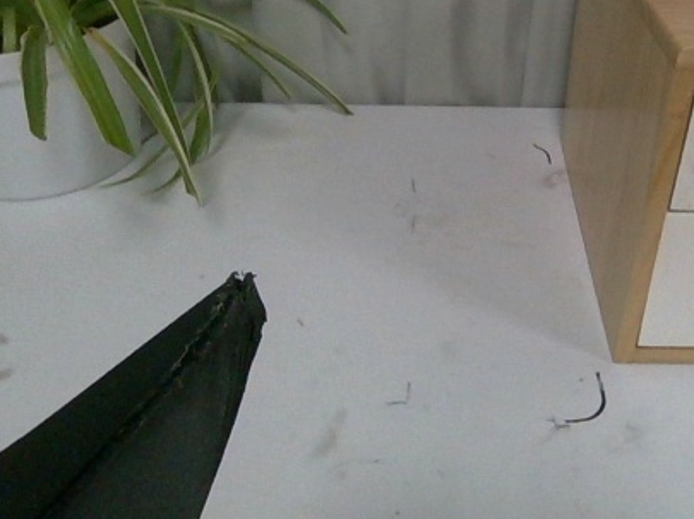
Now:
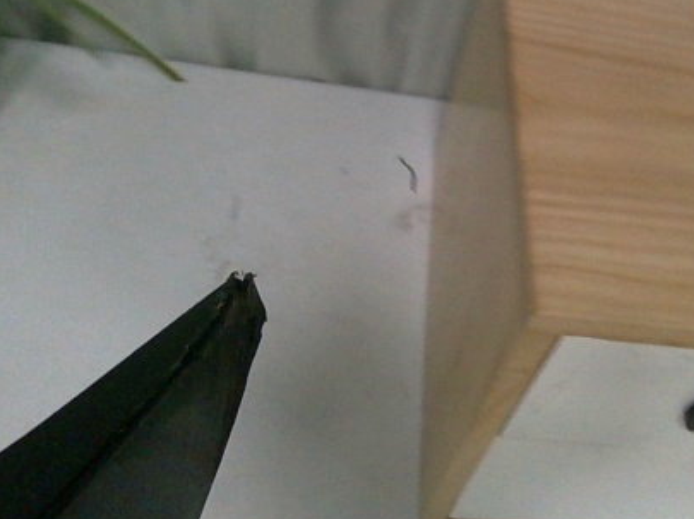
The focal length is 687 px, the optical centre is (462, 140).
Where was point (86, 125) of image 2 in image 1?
[289, 147]
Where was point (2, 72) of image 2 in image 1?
[221, 122]
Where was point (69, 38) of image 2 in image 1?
[262, 97]
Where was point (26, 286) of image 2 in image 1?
[271, 242]
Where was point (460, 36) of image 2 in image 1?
[568, 38]
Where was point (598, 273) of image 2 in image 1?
out of view
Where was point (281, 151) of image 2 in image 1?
[439, 149]
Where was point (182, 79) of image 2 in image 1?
[351, 113]
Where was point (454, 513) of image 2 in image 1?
[643, 335]
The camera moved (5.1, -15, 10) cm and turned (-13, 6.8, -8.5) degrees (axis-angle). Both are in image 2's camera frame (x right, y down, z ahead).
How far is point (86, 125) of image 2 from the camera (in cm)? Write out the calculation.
Match in image 1: (289, 147)
Lens distortion: small
Without the rotation = (289, 147) rotated by (13, -6.8, 8.5) degrees = (206, -48)
Disparity in y = -48 − 125 = -173 px
Pixels from centre = -48 − 140 = -188 px
Depth = (focal length × move down − pixels from centre × move ahead) ÷ disparity = (687 × (-15) − (-188) × 10) ÷ (-173) = (-10305 − (-1880)) ÷ (-173) = -8425 ÷ (-173) = 48.7 cm
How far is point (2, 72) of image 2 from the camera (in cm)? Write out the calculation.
Match in image 1: (221, 122)
Lens distortion: small
Without the rotation = (221, 122) rotated by (13, -6.8, 8.5) degrees = (131, -88)
Disparity in y = -88 − 72 = -160 px
Pixels from centre = -88 − 140 = -228 px
Depth = (focal length × move down − pixels from centre × move ahead) ÷ disparity = (687 × (-15) − (-228) × 10) ÷ (-160) = (-10305 − (-2280)) ÷ (-160) = -8025 ÷ (-160) = 50.2 cm
